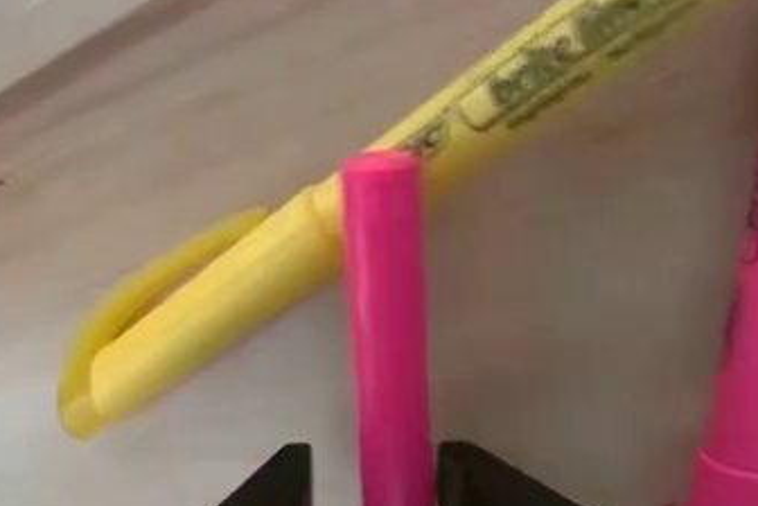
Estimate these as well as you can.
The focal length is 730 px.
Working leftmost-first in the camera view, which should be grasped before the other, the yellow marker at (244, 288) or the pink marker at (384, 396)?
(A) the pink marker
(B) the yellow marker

(B) the yellow marker

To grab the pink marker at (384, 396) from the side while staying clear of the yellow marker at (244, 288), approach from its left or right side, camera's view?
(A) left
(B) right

(B) right

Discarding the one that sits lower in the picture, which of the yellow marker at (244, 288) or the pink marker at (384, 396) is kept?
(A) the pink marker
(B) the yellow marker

(B) the yellow marker

